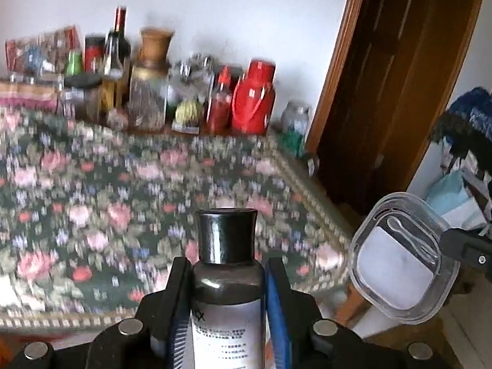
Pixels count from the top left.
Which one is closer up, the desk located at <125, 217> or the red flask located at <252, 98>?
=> Looks like the desk.
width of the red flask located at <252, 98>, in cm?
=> That'd be about 10.2 cm.
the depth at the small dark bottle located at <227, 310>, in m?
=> The small dark bottle located at <227, 310> sits about 0.101 m away.
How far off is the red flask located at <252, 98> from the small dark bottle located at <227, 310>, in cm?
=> Straight line: 70.3 cm.
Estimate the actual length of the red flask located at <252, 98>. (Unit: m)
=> Maybe 0.190 m.
